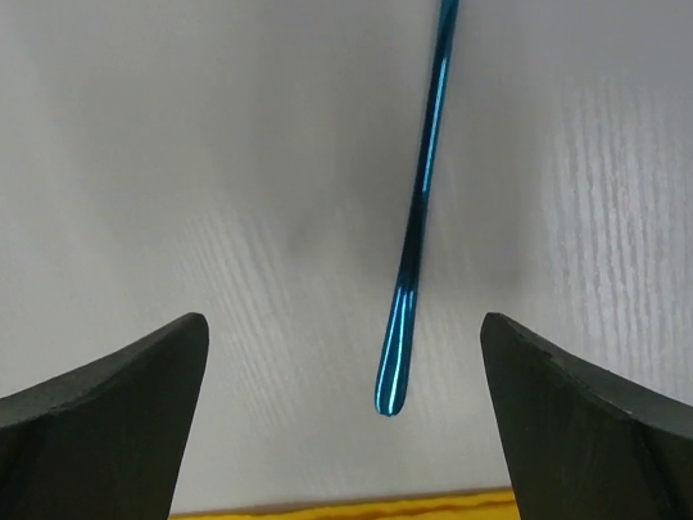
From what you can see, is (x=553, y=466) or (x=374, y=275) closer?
(x=553, y=466)

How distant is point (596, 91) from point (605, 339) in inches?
3.08

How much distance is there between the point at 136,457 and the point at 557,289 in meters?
0.128

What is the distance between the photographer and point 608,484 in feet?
0.256

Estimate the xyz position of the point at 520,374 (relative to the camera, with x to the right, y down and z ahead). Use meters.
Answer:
(0.041, 0.027, 0.118)

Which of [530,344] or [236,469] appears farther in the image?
[236,469]

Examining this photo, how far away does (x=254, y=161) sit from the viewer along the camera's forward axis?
16.7 cm

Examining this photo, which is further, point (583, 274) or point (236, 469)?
point (236, 469)

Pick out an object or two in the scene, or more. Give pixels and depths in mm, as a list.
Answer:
- blue spoon (426, 161): 155 mm

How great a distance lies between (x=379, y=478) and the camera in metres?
0.201

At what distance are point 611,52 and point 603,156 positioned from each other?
2.8 centimetres

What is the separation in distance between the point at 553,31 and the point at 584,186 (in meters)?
0.045

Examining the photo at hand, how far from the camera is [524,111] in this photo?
0.144 m

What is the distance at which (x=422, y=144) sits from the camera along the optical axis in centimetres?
15.4

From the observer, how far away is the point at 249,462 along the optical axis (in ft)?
0.697

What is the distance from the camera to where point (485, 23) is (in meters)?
0.139

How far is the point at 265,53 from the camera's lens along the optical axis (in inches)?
6.09

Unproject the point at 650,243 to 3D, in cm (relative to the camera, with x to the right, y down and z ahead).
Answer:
(9.2, -0.5, 14.9)
